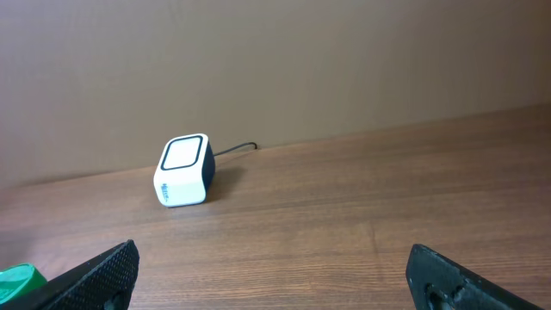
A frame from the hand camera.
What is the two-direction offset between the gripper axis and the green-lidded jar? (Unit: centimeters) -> 25.7 to the left and 16.3 down
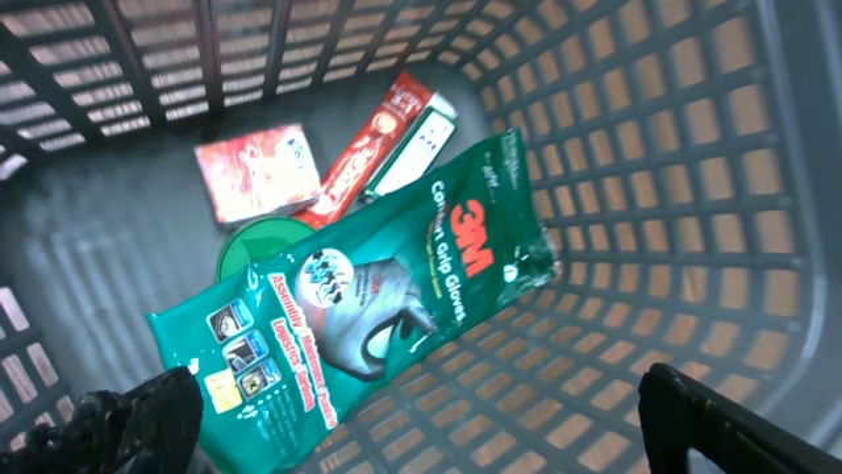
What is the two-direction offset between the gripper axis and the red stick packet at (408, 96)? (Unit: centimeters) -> 1.2 to the left and 2.2 up
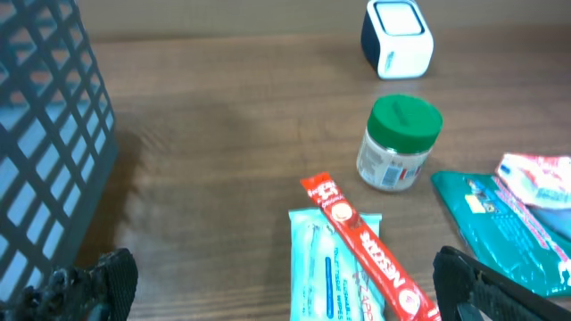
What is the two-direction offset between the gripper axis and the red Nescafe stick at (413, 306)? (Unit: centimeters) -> 9.0 to the right and 10.8 down
